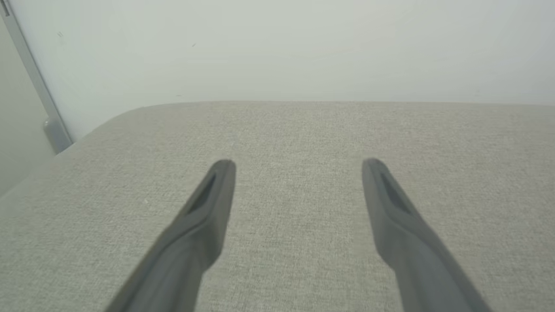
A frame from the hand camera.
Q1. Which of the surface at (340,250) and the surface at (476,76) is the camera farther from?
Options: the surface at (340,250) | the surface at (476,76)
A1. the surface at (476,76)

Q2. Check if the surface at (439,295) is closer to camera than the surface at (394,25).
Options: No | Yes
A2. Yes

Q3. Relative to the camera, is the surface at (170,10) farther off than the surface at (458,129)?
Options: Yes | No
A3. Yes

